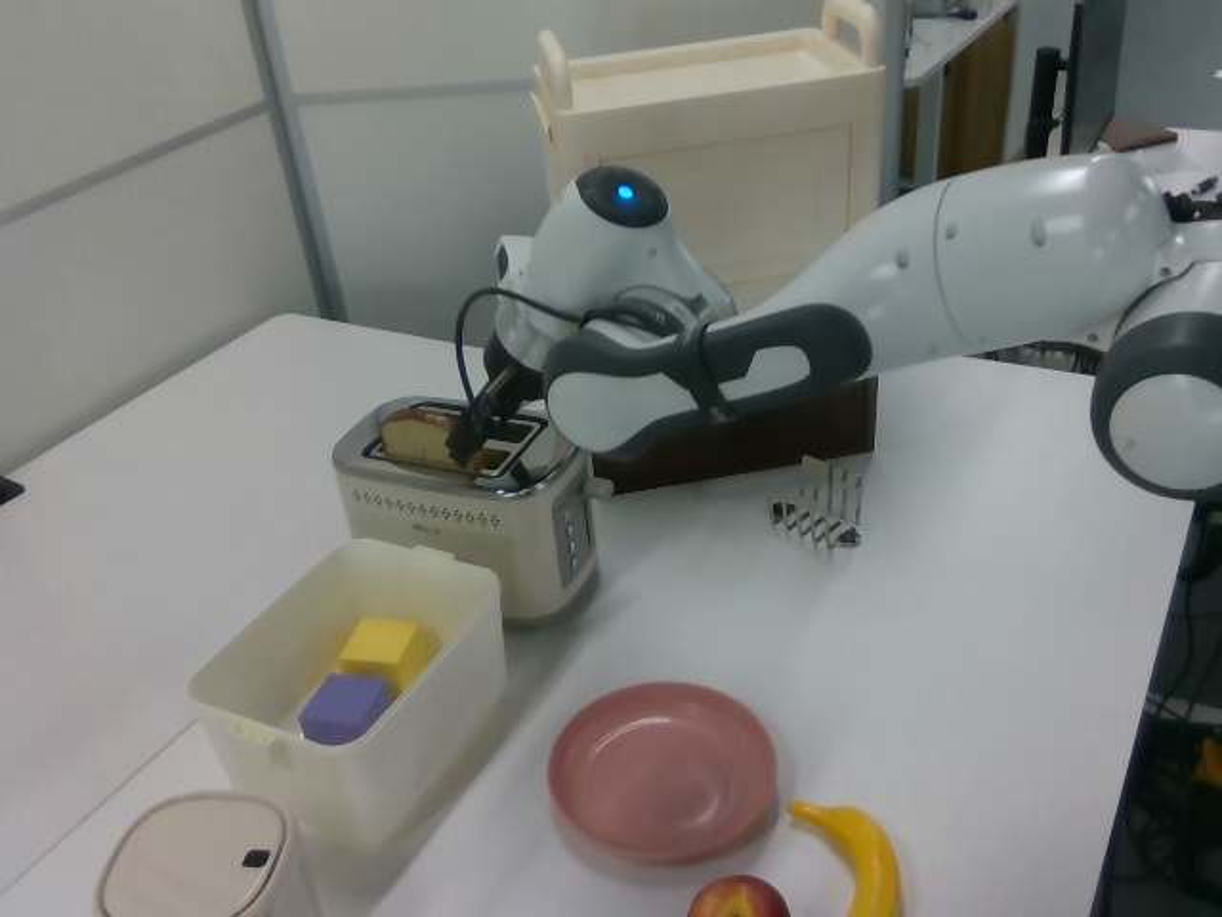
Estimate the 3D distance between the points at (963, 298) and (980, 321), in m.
0.018
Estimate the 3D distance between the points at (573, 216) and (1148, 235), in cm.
38.7
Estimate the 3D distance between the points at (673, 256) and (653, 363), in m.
0.116
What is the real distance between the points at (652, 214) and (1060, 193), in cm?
30.0
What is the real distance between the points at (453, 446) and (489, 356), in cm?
9.5
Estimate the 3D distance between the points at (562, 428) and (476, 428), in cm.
18.5
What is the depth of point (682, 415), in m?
0.797
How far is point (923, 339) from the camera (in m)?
0.717
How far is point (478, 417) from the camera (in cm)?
101.2
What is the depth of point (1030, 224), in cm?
65.3
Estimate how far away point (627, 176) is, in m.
0.867
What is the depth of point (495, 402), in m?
1.028
